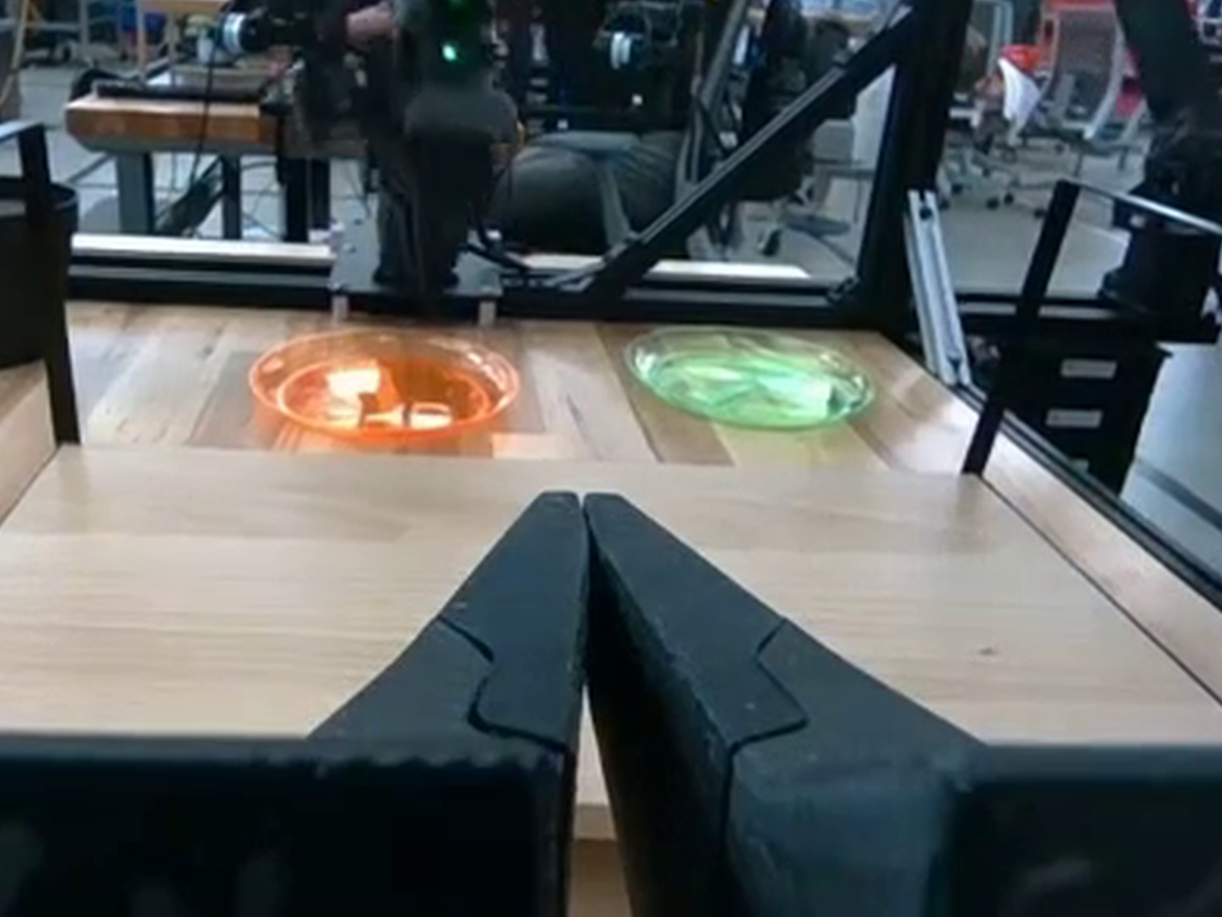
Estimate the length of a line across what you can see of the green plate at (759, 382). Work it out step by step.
True size ≈ 16.0 cm
Opposite edges: (632, 368), (871, 390)
Size in pixels = √((871 - 632)² + (390 - 368)²) = 240 px
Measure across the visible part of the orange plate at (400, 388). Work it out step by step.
True size ≈ 16.3 cm
Opposite edges: (254, 386), (519, 386)
Size in pixels = 519 - 254 = 265 px
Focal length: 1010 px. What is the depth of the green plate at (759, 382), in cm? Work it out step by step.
Distance from the camera = focal length × true size / size in pixels = 1010 × 16.0 / 240 = 67.3 cm
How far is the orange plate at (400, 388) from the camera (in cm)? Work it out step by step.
Distance from the camera = focal length × true size / size in pixels = 1010 × 16.3 / 265 = 62.1 cm
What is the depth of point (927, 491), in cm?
44.7
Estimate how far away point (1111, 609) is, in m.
0.365
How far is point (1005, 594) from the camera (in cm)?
37.1
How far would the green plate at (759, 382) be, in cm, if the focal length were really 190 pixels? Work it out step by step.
Distance from the camera = focal length × true size / size in pixels = 190 × 16.0 / 240 = 12.7 cm
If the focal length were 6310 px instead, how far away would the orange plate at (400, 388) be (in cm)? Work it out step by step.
Distance from the camera = focal length × true size / size in pixels = 6310 × 16.3 / 265 = 388.1 cm
